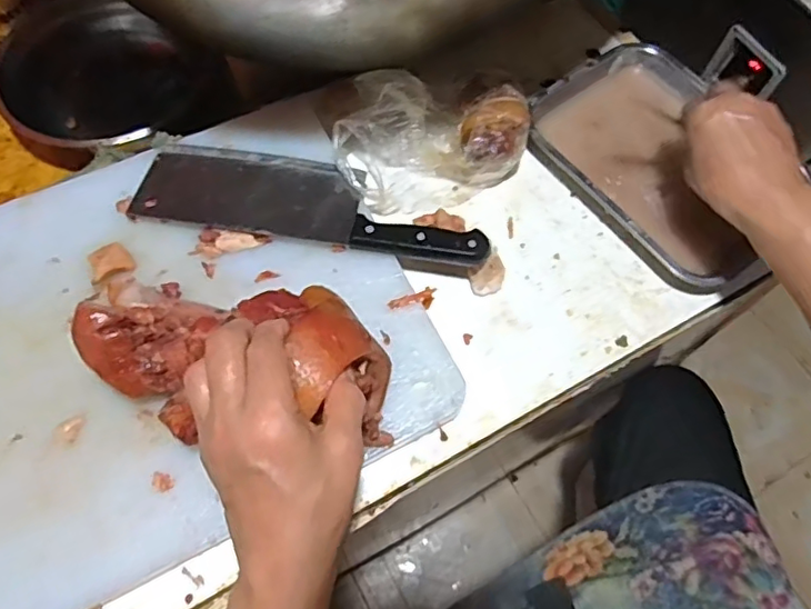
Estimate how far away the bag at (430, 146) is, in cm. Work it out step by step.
Edges: (330, 138), (527, 138)
Real size ~ 17.0 cm
Apparent size = 527 - 330 = 197 px
Focal length ~ 620 px
Depth = focal length * real size / apparent size = 620 * 17.0 / 197 = 53.5 cm
